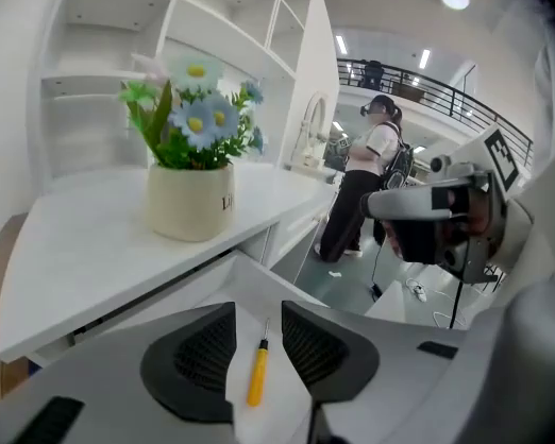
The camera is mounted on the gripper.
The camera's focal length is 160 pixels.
Work out how far the flower pot at (189, 201) is from the surface at (276, 342). A rough figure will do. Reply in plain English. They're about 285 mm apart.
Work out how far the person at (364, 186) is from the surface at (244, 182). A rough figure will do. Reply in plain English. They're about 1008 mm apart.
Work out how far the surface at (323, 173) is from the surface at (228, 342). A rough figure will do. Reply in plain English. They're about 1474 mm apart.
Work out how far the surface at (257, 312) is from the surface at (149, 130). A rough figure will do. Reply in plain English. They're about 339 mm apart.
What's the camera's distance to the person at (364, 186)? A rough figure will do. Reply in plain English. 1111 mm, roughly.
Check whether the distance from the camera to the surface at (257, 312) exceeds 100 mm. (yes/no) yes
Which of the flower pot at (189, 201) and the surface at (276, 342) is at the greater distance from the camera? Reply in plain English. Farther: the surface at (276, 342)
